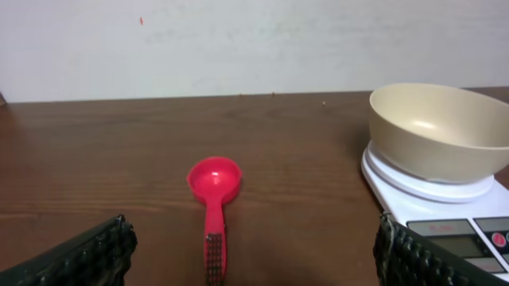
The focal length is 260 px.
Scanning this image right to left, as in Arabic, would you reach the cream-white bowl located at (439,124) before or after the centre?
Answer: before
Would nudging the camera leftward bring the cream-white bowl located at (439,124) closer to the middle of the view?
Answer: no
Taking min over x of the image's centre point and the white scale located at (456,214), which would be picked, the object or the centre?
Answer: the centre
